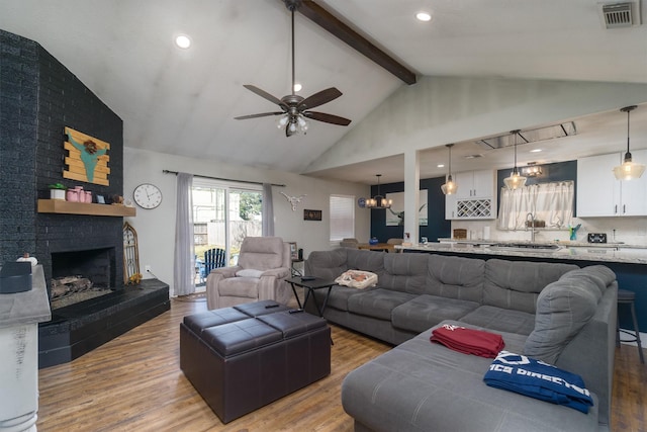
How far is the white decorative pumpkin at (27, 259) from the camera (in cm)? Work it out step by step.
Endpoints: (18, 257), (37, 265)
Actual span ≈ 17.8 cm
Span in the image = sqrt((37 - 18)^2 + (265 - 257)^2) = 21 px
Focal length ≈ 300 px
Depth = focal length * actual span / span in the image = 300 * 17.8 / 21 = 254.3 cm
